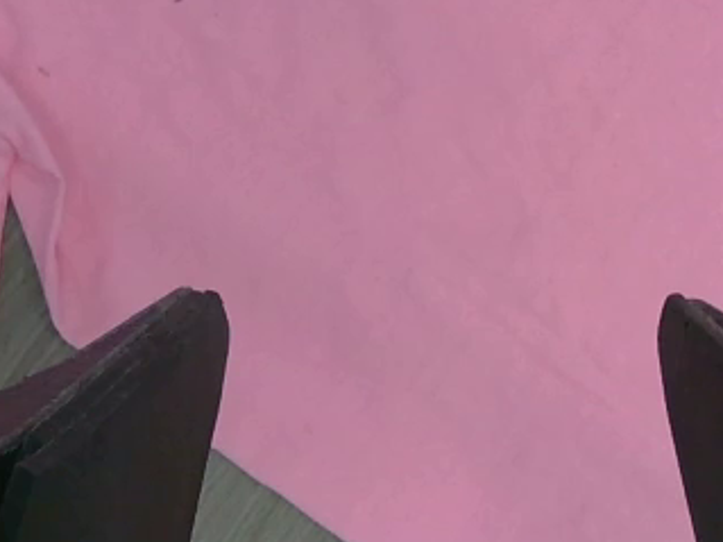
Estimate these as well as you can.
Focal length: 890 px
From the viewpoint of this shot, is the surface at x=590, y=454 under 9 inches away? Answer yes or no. No.
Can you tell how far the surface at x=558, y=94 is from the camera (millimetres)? 390 millimetres.
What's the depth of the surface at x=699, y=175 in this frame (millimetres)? 399 millimetres.
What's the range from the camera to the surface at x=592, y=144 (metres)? 0.392 metres.
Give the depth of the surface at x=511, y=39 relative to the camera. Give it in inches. 15.2 inches.
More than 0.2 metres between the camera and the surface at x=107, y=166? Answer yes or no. Yes.
